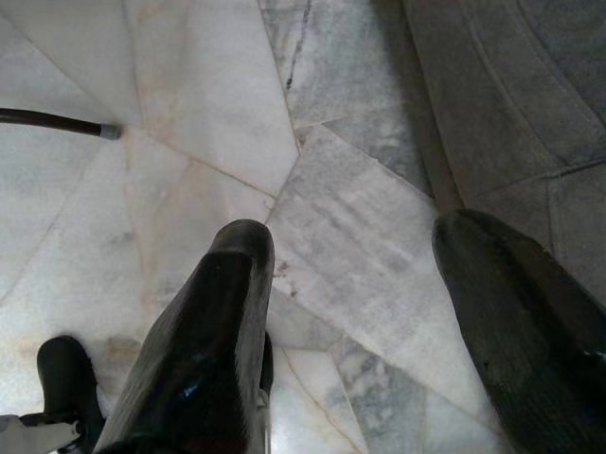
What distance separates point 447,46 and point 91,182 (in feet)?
1.938

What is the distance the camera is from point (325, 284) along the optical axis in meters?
0.667

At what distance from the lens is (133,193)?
25.96 inches

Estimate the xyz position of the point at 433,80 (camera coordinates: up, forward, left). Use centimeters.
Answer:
(17.0, 45.4, -15.3)

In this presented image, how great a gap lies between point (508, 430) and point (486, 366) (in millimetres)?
12

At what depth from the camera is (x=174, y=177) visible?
0.668m

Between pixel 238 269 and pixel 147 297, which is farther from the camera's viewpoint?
pixel 147 297

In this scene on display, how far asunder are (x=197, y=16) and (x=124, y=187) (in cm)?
34.7

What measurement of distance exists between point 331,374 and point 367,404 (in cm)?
8.0

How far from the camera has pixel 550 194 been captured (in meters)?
0.343

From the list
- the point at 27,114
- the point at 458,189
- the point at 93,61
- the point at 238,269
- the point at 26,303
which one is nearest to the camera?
the point at 238,269

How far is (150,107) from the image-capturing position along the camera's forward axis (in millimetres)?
680

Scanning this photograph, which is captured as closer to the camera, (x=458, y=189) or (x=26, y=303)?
(x=458, y=189)

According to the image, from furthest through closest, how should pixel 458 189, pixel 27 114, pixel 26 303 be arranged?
pixel 26 303 > pixel 27 114 > pixel 458 189

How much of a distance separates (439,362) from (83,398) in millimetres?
582

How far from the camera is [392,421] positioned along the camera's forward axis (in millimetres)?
652

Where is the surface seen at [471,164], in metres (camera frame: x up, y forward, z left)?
(0.067, 0.427, -0.186)

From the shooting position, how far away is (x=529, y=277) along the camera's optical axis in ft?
0.220

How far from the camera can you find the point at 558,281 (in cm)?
6.6

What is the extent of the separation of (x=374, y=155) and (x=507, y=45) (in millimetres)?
360

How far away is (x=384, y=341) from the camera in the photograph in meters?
0.664

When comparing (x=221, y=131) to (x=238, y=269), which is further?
(x=221, y=131)

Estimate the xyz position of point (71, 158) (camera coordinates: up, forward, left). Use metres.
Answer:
(0.113, 0.658, 0.406)
